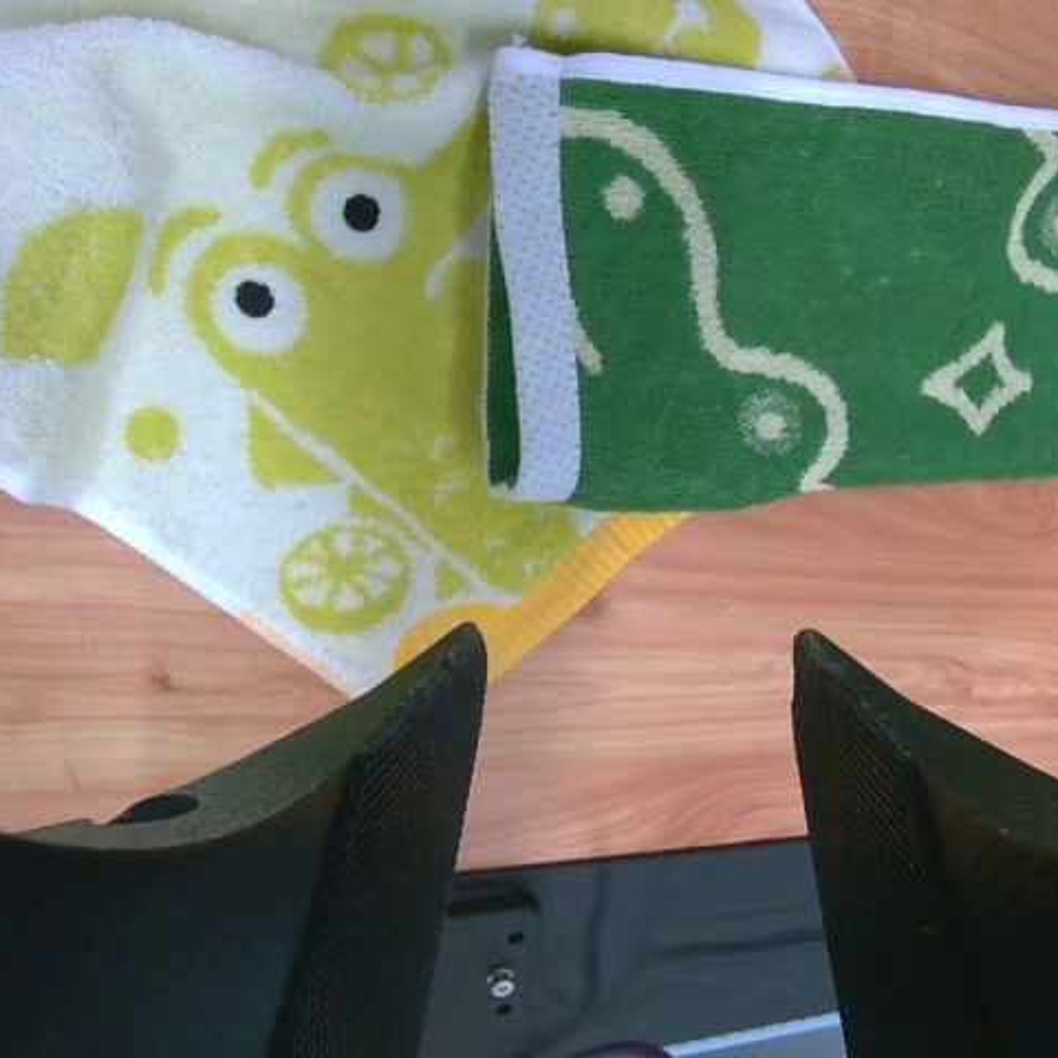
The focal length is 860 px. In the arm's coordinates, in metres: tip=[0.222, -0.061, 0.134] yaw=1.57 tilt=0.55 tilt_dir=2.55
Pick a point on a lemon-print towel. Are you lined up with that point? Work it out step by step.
Lemon-print towel: at (203, 221)
Where the gripper would land: (533, 485)
Gap right in the image ≈ -0.071 m
Gap up in the image ≈ 0.065 m
Image right, in the arm's axes = (cos(yaw), sin(yaw)) = (cos(1.57), sin(1.57)) = (0.001, 1.000)
Image up, in the arm's axes = (-sin(yaw), cos(yaw)) = (-1.000, 0.001)
Move = gap right × image right + gap up × image up = -0.071 × (0.001, 1.000) + 0.065 × (-1.000, 0.001) = (-0.065, -0.071) m
Target = tip + move = (0.222, -0.061) + (-0.065, -0.071) = (0.157, -0.132) m
Distance to move = √((-0.065)² + (-0.071)²) = 0.096 m
Lined up (within 0.02 m)? 0.096 ≥ 0.02, so no
